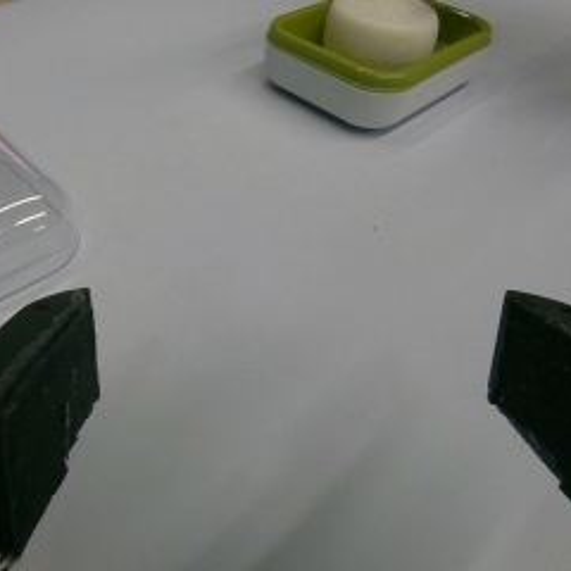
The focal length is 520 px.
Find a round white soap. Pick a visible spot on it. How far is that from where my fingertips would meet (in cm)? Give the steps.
Where the fingertips would meet: pixel (294, 320), depth: about 11.4 cm
Round white soap: pixel (381, 32), depth: about 28.0 cm
Ahead = object depth - fingertip depth = 28.0 - 11.4 = 16.6 cm
Right of the fingertips: about 6.2 cm
Down from the fingertips: about -14.6 cm
Total distance = sqrt(ahead^2 + right^2 + down^2) = sqrt(16.6^2 + 6.2^2 + (-14.6)^2) = 23.0 cm
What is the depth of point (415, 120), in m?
0.310
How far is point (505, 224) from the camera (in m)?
0.252
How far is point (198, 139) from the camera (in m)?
0.278
